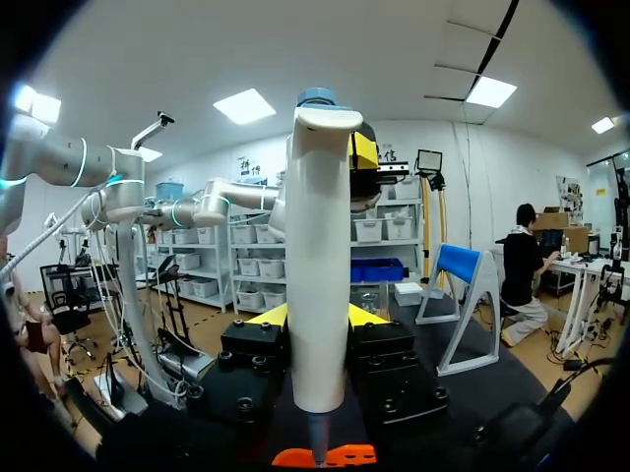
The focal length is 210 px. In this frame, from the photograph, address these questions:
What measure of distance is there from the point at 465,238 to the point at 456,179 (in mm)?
816

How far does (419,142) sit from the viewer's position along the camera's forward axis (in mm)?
2471

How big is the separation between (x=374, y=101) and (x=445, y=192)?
1.501 metres

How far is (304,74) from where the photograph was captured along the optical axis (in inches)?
66.39

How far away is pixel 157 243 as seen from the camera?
3069mm

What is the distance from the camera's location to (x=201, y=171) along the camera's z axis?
132.83 inches

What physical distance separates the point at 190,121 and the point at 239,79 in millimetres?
1153

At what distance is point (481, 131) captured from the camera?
2203 mm

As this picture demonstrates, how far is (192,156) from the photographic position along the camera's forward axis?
3.433 m

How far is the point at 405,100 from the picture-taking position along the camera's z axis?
2.072 m

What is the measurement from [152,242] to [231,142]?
8.165 ft

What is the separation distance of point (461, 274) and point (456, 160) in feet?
9.011

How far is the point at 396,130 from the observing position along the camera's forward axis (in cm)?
254.9

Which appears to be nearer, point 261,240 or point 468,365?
point 468,365

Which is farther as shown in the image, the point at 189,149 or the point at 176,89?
the point at 189,149

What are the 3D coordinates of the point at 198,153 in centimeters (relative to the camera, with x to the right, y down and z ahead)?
(-234.1, -146.8, 334.8)

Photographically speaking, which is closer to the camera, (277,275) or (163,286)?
(277,275)

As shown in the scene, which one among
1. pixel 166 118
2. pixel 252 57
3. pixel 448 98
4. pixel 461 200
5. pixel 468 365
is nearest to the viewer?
pixel 468 365

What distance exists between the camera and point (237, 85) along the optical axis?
1726mm

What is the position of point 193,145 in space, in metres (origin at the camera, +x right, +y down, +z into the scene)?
(-2.219, -1.494, 2.962)

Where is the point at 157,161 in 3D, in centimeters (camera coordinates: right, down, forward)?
(-347.6, -145.5, 327.2)

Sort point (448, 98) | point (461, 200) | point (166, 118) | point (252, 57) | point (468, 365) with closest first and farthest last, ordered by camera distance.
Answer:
point (468, 365) → point (166, 118) → point (252, 57) → point (448, 98) → point (461, 200)

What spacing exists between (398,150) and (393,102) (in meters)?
0.678
